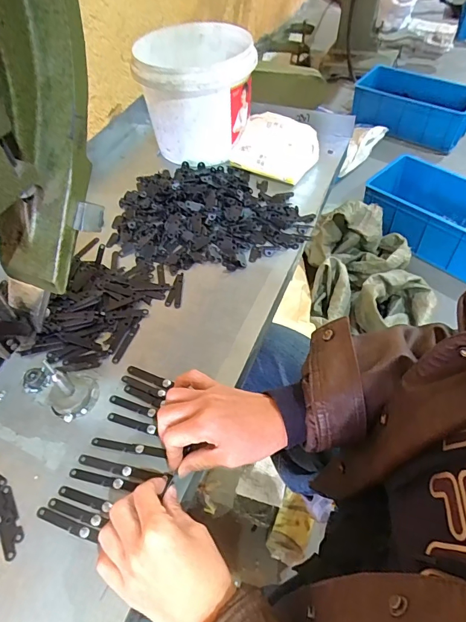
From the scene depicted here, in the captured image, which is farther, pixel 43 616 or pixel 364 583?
pixel 43 616

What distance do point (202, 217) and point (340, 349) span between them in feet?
1.01

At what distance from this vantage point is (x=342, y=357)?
350 mm

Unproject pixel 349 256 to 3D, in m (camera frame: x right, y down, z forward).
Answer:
(0.433, -0.201, 1.504)

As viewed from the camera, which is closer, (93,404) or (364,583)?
(364,583)

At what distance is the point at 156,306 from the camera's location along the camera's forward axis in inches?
19.43

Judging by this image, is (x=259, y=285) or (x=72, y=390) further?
(x=259, y=285)

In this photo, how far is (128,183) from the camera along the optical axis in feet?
2.16

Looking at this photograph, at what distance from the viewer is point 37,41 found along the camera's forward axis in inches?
9.88

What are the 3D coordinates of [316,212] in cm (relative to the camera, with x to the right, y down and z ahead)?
(12.2, -14.3, 58.7)

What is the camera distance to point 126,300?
49.3 cm

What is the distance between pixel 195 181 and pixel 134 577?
1.695ft

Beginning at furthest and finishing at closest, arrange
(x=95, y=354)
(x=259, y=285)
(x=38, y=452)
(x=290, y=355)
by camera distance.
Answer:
(x=290, y=355), (x=259, y=285), (x=95, y=354), (x=38, y=452)

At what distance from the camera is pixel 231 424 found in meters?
0.33

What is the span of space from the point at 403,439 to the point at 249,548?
91.0cm

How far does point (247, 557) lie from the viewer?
1017 millimetres

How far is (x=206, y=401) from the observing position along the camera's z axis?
342 millimetres

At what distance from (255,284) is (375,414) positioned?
0.743 feet

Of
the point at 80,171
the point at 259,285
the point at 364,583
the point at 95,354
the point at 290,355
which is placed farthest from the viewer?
the point at 290,355

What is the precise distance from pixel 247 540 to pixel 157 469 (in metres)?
0.81

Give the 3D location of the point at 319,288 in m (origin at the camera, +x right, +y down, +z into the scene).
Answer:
(0.305, -0.080, 1.431)

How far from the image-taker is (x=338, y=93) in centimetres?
239.5

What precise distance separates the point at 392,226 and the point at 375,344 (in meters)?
1.35
